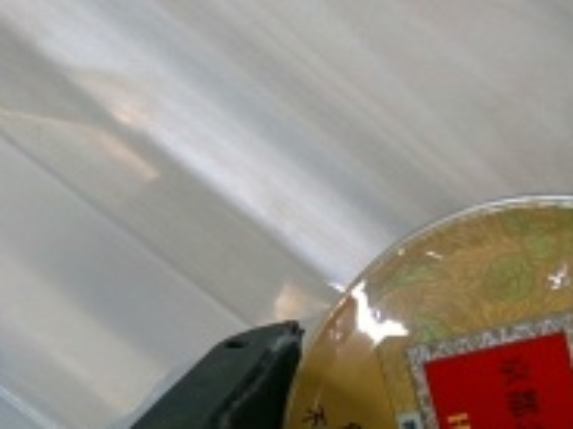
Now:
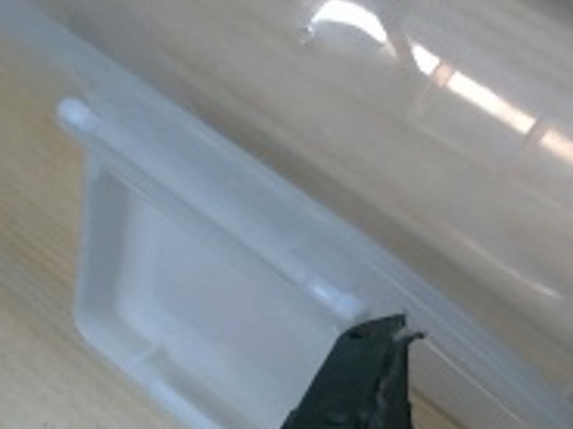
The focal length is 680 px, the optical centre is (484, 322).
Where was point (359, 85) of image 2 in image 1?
out of view
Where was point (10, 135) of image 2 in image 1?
out of view
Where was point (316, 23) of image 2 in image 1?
out of view
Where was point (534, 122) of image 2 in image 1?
out of view
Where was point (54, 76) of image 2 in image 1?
out of view
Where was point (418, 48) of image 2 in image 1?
out of view
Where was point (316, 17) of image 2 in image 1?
out of view
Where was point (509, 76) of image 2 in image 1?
out of view
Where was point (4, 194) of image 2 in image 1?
out of view
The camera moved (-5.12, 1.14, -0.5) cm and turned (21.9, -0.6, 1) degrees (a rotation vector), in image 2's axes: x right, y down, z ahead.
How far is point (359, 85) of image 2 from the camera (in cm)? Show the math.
Match in image 1: out of view, so can't triangulate
Estimated depth: about 22.2 cm
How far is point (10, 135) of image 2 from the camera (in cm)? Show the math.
Match in image 1: out of view, so can't triangulate
Estimated depth: about 22.1 cm
